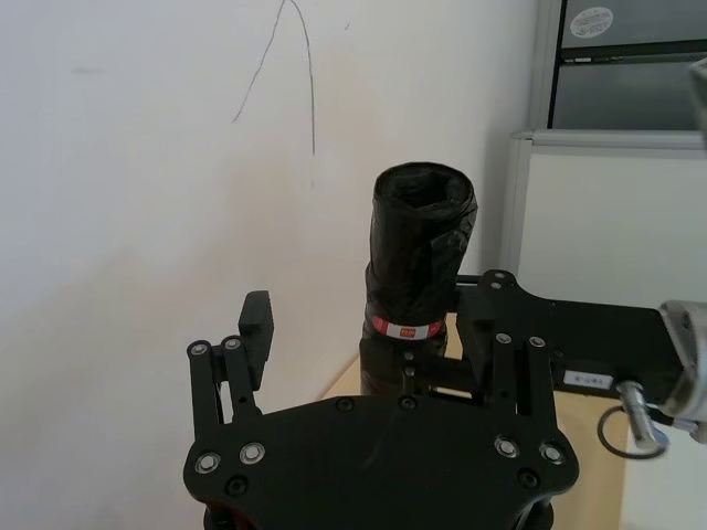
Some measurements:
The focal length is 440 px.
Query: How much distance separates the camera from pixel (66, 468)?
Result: 22.8 cm.
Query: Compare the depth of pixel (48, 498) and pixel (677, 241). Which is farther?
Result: Pixel (677, 241).
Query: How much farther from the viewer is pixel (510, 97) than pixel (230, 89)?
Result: 49.8 cm.
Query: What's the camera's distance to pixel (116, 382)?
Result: 24.6 cm.
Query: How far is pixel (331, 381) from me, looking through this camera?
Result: 45.6 cm.
